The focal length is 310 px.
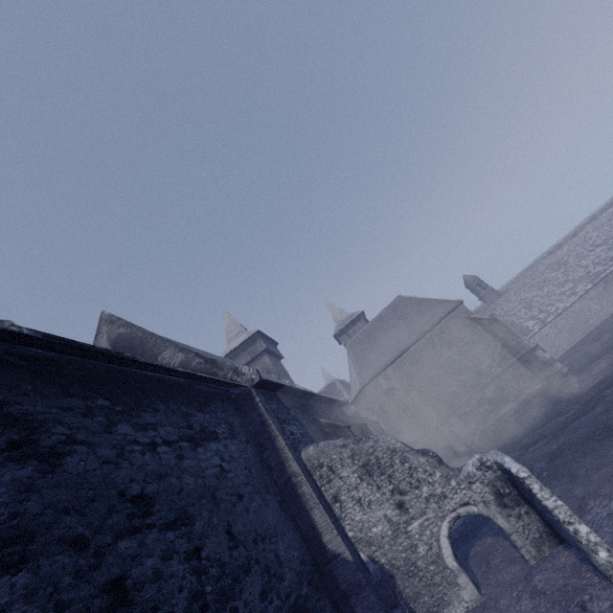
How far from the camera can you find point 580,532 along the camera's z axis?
4957mm

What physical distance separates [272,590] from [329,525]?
2.42m

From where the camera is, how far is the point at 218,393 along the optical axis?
8734 millimetres

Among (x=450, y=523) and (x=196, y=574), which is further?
(x=450, y=523)

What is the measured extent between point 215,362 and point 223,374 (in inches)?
20.2

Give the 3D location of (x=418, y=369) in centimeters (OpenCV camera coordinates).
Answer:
(845, 475, 2320)

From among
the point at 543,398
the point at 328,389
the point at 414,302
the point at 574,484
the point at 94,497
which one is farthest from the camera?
the point at 328,389

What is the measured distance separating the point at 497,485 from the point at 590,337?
27637 mm

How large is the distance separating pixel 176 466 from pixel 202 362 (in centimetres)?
493

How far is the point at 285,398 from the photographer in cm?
1143

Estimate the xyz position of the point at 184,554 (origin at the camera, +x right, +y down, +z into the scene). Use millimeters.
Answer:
(-1734, 3515, 4352)

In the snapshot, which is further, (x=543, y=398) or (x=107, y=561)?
(x=543, y=398)

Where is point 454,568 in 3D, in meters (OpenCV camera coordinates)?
(3.27, 5.79, 6.77)

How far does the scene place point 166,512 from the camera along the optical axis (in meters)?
4.57

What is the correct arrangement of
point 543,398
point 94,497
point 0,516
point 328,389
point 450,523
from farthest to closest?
point 328,389 > point 543,398 > point 450,523 > point 94,497 > point 0,516

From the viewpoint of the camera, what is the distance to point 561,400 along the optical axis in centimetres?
1541

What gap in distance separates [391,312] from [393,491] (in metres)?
21.1

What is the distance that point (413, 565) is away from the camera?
7074 millimetres

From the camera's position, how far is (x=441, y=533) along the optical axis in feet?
23.1

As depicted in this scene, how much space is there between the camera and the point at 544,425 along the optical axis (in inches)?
546

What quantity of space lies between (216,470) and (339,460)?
11.4ft

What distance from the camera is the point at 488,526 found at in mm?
9180
